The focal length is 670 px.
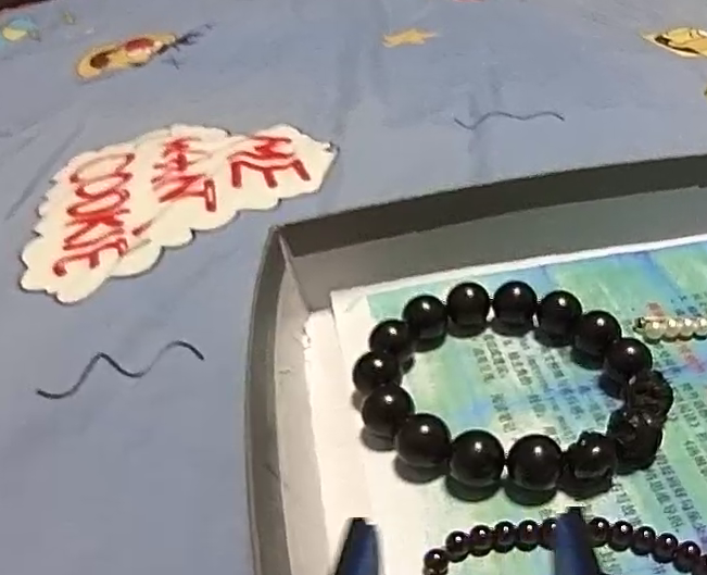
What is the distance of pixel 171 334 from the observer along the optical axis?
0.730ft

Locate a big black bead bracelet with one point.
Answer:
[507,401]

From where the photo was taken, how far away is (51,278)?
260 millimetres

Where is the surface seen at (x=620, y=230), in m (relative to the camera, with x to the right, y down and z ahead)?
(0.097, -0.022, 0.232)

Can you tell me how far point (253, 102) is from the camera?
15.79 inches

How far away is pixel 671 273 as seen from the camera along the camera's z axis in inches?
8.68

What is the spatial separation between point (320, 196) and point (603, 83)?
213 mm

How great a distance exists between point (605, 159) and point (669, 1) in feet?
1.432

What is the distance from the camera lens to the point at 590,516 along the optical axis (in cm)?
14.7

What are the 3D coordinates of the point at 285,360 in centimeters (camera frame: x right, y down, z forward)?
(-2.0, 2.0, 19.0)

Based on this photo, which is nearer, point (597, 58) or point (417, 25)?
point (597, 58)

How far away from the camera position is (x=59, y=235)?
0.288 m

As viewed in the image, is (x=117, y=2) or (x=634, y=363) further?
(x=117, y=2)

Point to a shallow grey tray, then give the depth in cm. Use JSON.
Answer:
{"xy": [272, 413], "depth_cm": 16.3}

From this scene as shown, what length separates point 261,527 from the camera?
4.91 inches

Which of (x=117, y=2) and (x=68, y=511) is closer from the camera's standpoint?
(x=68, y=511)

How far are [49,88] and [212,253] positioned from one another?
350 millimetres

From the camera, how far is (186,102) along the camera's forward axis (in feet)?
1.364

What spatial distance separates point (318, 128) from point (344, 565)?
0.285 meters
